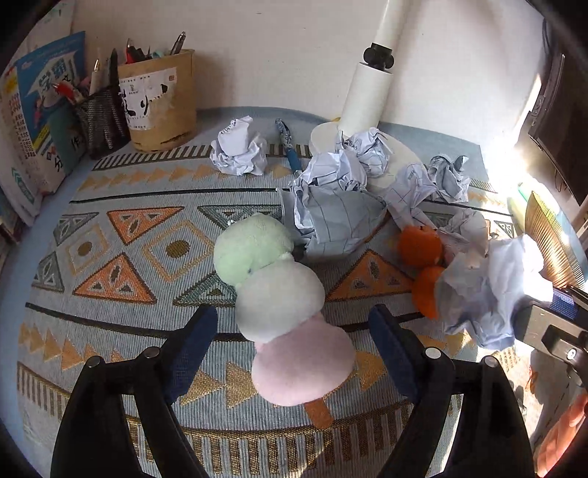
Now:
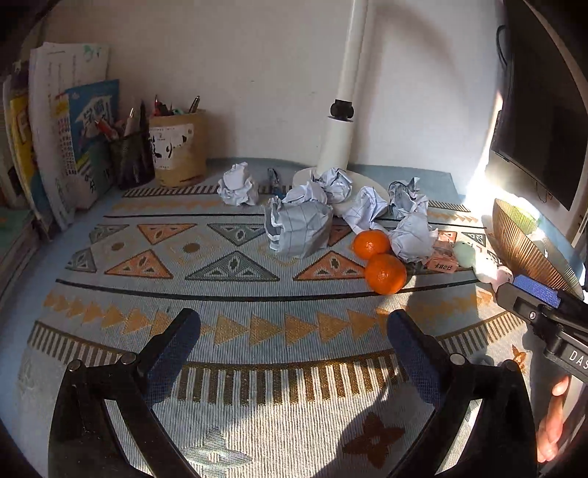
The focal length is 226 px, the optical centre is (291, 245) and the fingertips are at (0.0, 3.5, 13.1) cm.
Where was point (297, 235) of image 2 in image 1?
[335, 245]
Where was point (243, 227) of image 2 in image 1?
[248, 210]
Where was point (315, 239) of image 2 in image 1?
[357, 245]
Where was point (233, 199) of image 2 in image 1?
[233, 168]
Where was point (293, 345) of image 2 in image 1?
[327, 399]
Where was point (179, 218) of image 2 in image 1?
[160, 198]
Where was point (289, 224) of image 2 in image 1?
[326, 231]
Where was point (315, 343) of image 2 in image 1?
[354, 392]
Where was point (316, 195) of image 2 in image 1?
[356, 173]
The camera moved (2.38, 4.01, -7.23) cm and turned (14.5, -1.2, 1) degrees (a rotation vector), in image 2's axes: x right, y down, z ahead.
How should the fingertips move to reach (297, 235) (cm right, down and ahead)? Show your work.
Match in image 1: (335, 245)
Lens distortion: small
Corrected for the turn = (335, 245) rotated by (-14.5, 1.2, -1) degrees = (342, 303)
Shift in y = 303 − 235 = 68 px
Pixels from centre = 303 − 245 = 58 px
Depth = (focal length × move down − pixels from centre × move ahead) / shift = (226 × 4.01 − 58 × (-7.23)) / 68 = (906.26 − (-419.34)) / 68 = 1325.6 / 68 = 19.5 cm
Right of the camera = (x − centre x) × depth / focal length = (297 − 291) × 19.5 / 226 = 0.5 cm
Down from the camera = (y − centre y) × depth / focal length = (235 − 245) × 19.5 / 226 = -0.9 cm
From the fingertips = (right, down, depth) − fingertips = (0.5, -0.9, 19.5) − (0.0, 3.5, 13.1) = (0.5, -4.4, 6.4) cm
If I closed now, would that point be between the fingertips? no
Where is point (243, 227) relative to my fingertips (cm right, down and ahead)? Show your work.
Match in image 1: (248, 210)
Lens distortion: small
Corrected for the turn = (248, 210) rotated by (-14.5, 1.2, -1) degrees = (253, 268)
Shift in y = 268 − 227 = 41 px
Pixels from centre = 268 − 245 = 23 px
Depth = (focal length × move down − pixels from centre × move ahead) / shift = (226 × 4.01 − 23 × (-7.23)) / 41 = (906.26 − (-166.29)) / 41 = 1072.55 / 41 = 26.2 cm
Right of the camera = (x − centre x) × depth / focal length = (243 − 291) × 26.2 / 226 = -5.6 cm
Down from the camera = (y − centre y) × depth / focal length = (227 − 245) × 26.2 / 226 = -2.1 cm
From the fingertips = (right, down, depth) − fingertips = (-5.6, -2.1, 26.2) − (0.0, 3.5, 13.1) = (-5.6, -5.6, 13.1) cm
If I closed now, would that point be between the fingertips? no
